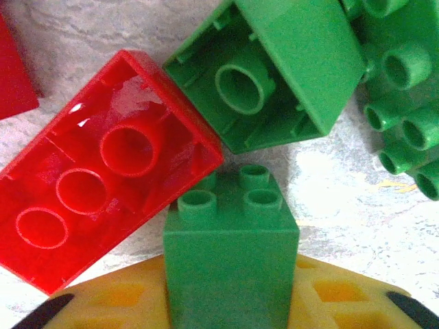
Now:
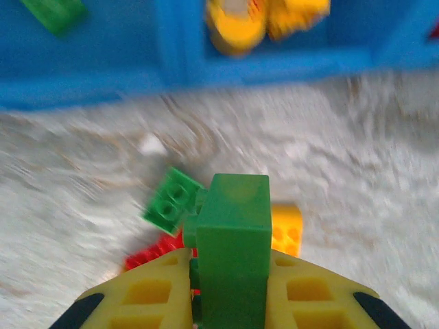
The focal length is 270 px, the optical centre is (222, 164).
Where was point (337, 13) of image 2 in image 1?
out of view
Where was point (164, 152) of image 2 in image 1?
out of view
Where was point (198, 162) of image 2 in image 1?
out of view
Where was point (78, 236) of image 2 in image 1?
out of view
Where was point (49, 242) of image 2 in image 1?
out of view
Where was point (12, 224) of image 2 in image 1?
out of view
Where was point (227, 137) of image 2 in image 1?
out of view
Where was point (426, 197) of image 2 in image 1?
out of view
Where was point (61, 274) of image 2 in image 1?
out of view
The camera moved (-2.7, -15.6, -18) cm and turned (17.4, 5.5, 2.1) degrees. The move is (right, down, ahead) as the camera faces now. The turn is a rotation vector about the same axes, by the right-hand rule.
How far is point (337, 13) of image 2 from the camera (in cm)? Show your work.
Match in image 1: out of view, so can't triangulate
Estimated depth: about 22.3 cm
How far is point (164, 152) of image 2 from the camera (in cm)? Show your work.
Match in image 1: out of view, so can't triangulate
Estimated depth: about 23.5 cm
